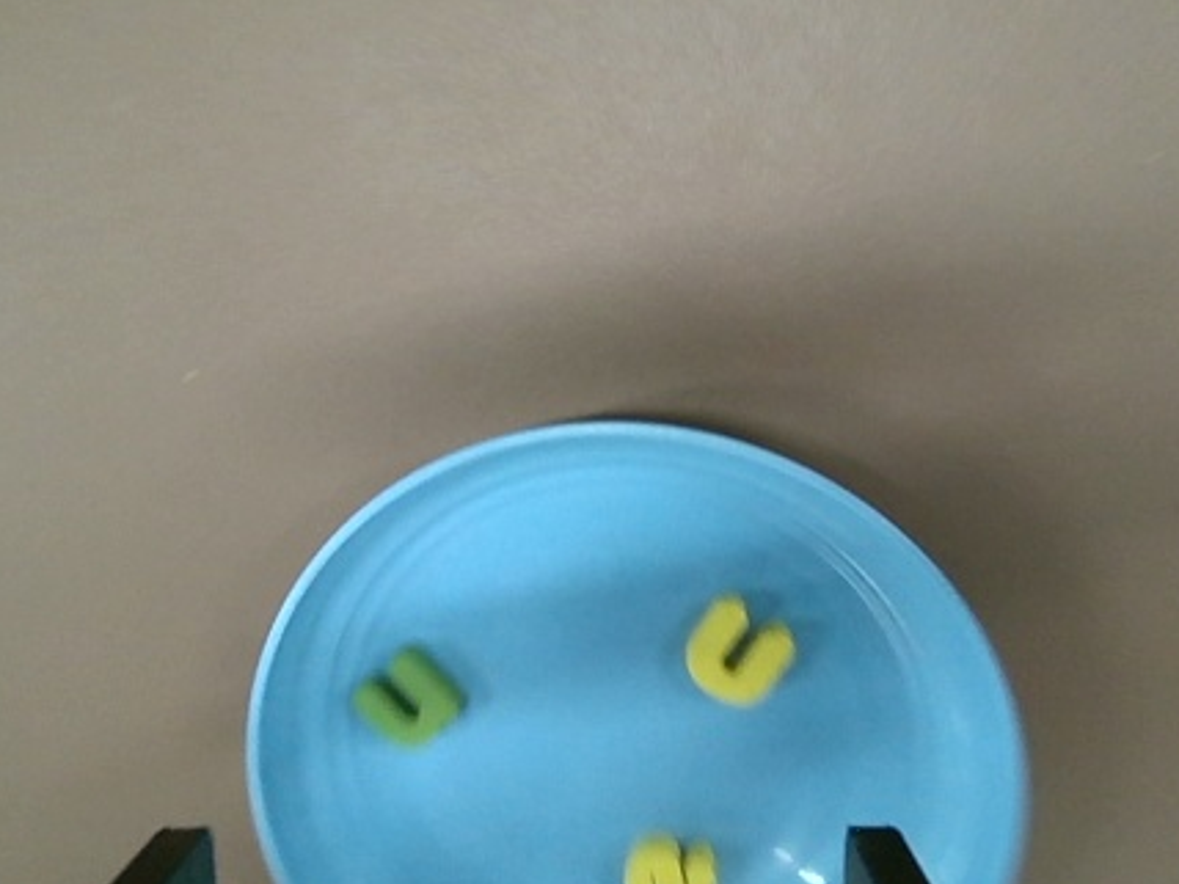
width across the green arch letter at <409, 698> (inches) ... 1.0
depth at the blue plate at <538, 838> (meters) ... 0.295
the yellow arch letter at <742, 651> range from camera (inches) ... 10.8
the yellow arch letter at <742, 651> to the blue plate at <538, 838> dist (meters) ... 0.080
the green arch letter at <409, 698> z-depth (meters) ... 0.289
